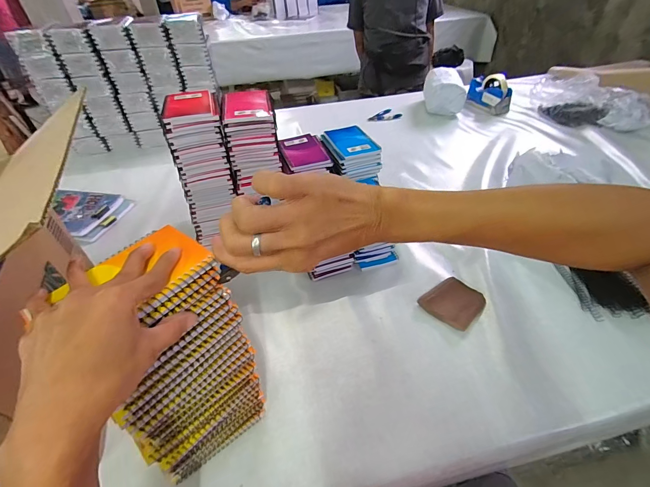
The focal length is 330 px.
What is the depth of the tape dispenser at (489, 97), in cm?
122.7
